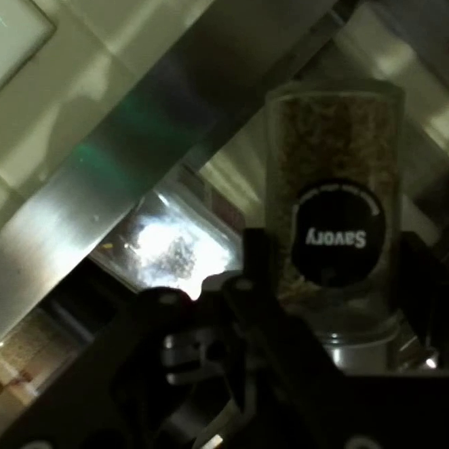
Before the grasp: does the spice jar labelled Savory at (332, 193) fit within a 2 cm grip aperture? Format: JSON Answer: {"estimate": false}
how long the spice jar labelled Savory at (332, 193) in real life
I need it in centimeters. Format: JSON Answer: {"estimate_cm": 7}
Range to the spice jar labelled Savory at (332, 193) (centimeters)? Format: JSON Answer: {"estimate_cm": 14}
